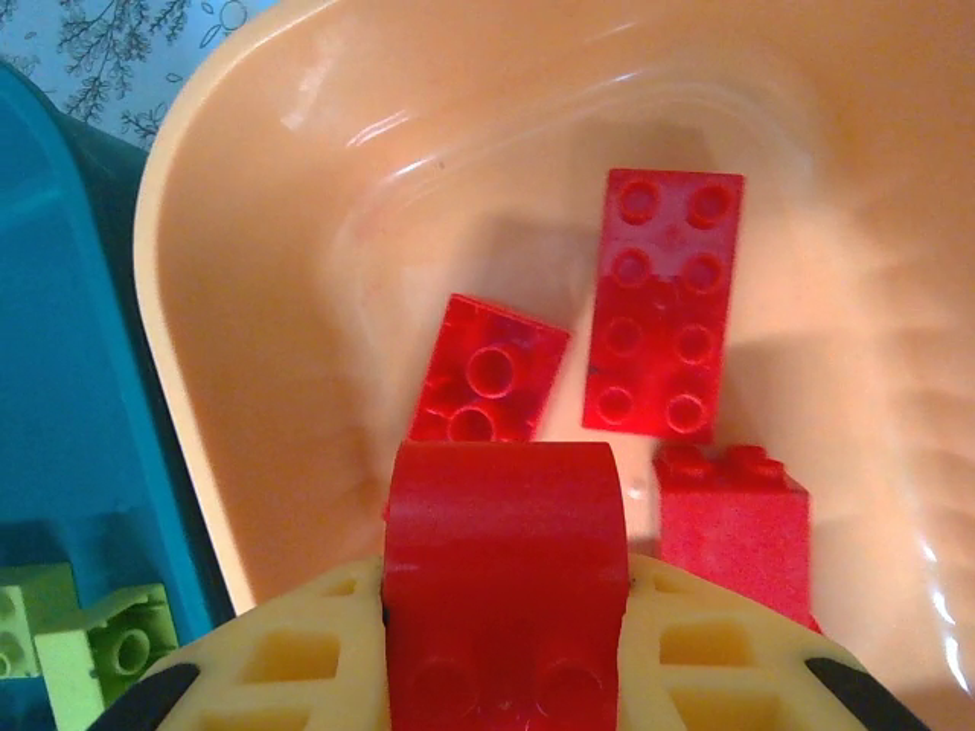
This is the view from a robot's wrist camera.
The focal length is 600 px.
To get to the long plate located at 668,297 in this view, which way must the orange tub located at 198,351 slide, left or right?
right
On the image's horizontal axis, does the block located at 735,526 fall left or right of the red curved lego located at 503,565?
right
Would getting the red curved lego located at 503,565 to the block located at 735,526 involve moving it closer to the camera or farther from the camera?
farther
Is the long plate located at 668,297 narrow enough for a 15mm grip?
no
